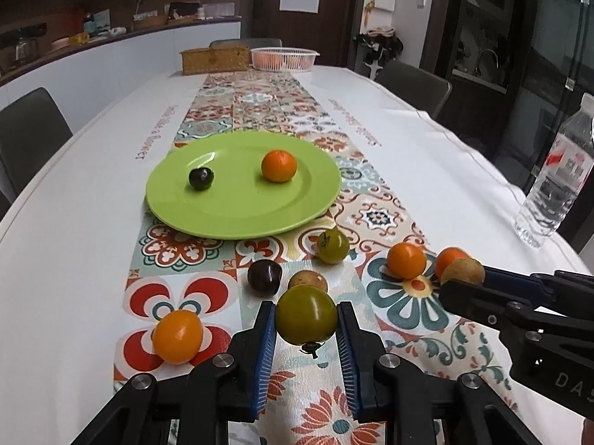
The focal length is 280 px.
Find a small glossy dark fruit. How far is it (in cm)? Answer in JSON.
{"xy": [262, 273], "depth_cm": 19.6}
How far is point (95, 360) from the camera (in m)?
0.144
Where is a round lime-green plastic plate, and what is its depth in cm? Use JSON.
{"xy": [242, 205], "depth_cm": 27.4}
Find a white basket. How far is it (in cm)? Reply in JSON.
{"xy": [267, 57], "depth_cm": 81.4}
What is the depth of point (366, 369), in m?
0.076
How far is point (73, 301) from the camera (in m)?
0.172
